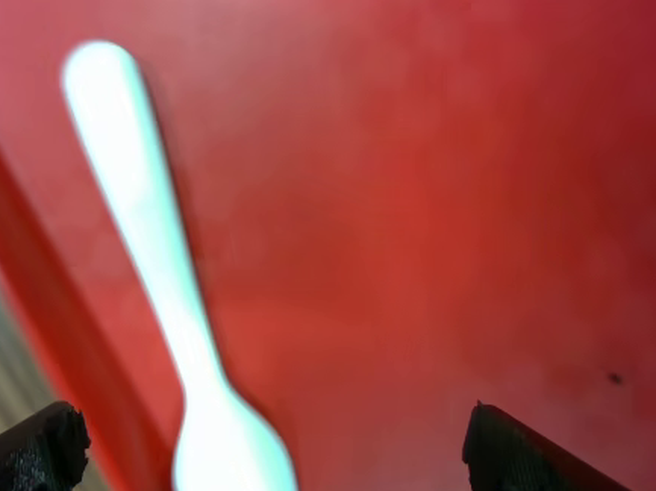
**Question:** Tell me the gap between the fingertips and the red tray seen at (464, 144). (Unit: metres) Round it.
**Answer:** Approx. 0.10 meters.

**Question:** How far laterally do the gripper fingers have to travel to be aligned with the white spoon in metres? Round it.
**Answer:** Left by 0.01 meters.

**Question:** Estimate the vertical offset, in the gripper frame, from the end-effector axis to the white spoon. (Unit: metres) Round it.
**Answer:** Down by 0.06 meters.

**Question:** how far ahead along the gripper direction is the white spoon
(Unit: metres) Round it.
**Answer:** Approx. 0.03 meters.

